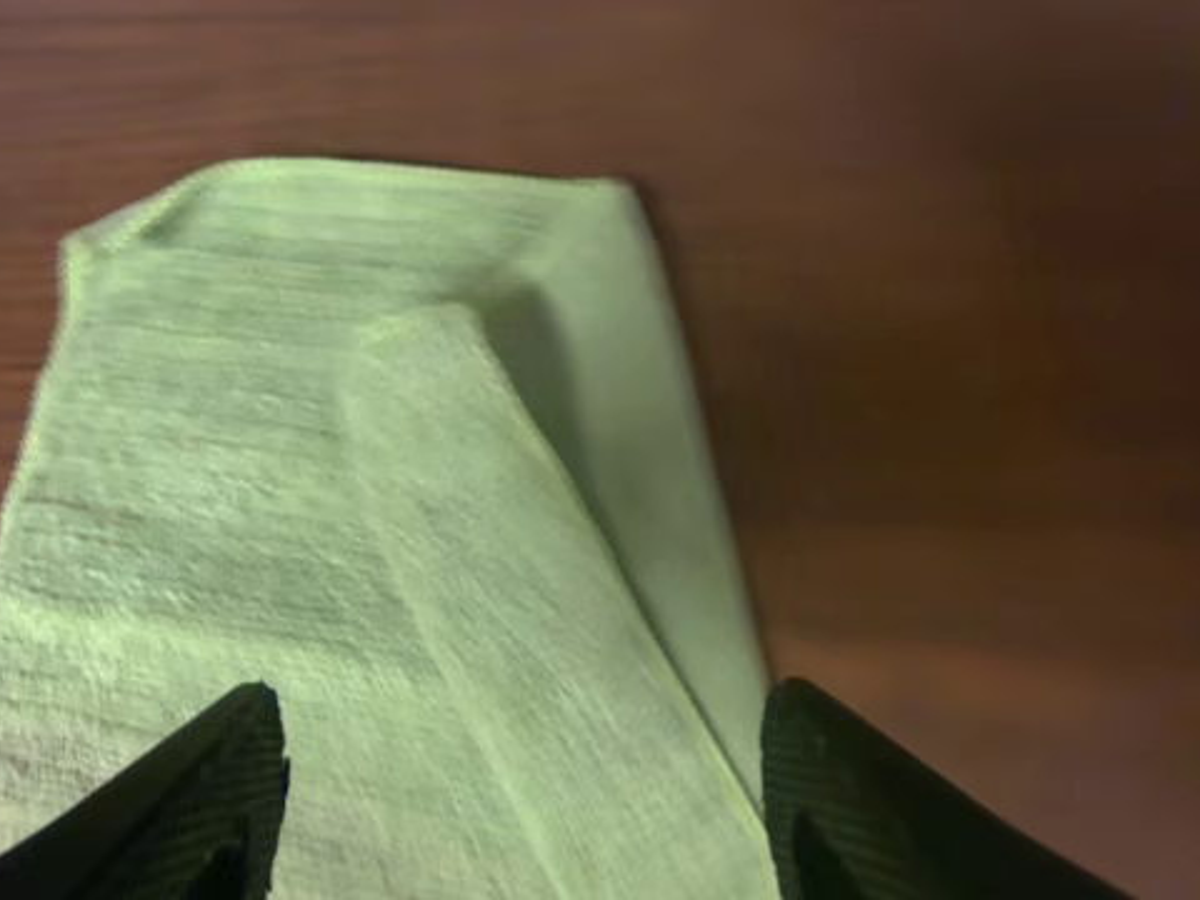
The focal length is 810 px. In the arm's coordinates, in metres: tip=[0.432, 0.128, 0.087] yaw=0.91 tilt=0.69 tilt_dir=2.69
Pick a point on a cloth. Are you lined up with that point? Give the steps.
Cloth: pixel (361, 501)
Where the gripper would land if it went straight down: (582, 697)
Error right in the image ≈ -0.054 m
Error up in the image ≈ 0.047 m
Image right, in the arm's axes = (cos(yaw), sin(yaw)) = (cos(0.91), sin(0.91)) = (0.614, 0.790)
Image up, in the arm's axes = (-sin(yaw), cos(yaw)) = (-0.790, 0.614)
Move = error right · image right + error up · image up = -0.054 · (0.614, 0.790) + 0.047 · (-0.790, 0.614) = (-0.070, -0.014) m
New position = tip + move = (0.432, 0.128) + (-0.070, -0.014) = (0.362, 0.114) m
Distance to move = √((-0.070)² + (-0.014)²) = 0.071 m
Lined up (within 0.02 m)? 0.071 ≥ 0.02, so no
